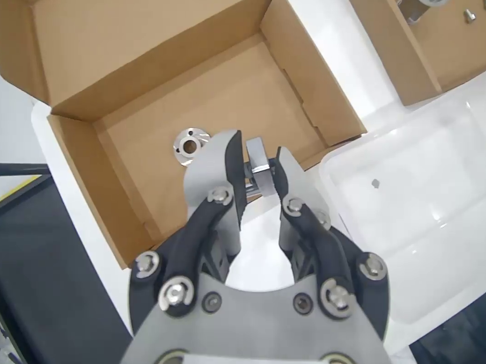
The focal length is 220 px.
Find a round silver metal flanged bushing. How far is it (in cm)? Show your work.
Position in the image: (190, 140)
Edge pixels: (176, 158), (200, 128)
Span in the image = √((200 - 176)² + (158 - 128)²) = 38 px
Physical span ≈ 5.4 cm
Distance = focal length · physical span / span in the image = 220 · 5.4 / 38 = 31.3 cm
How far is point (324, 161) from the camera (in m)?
0.313
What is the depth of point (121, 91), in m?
0.283
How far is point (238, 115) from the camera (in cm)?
31.6
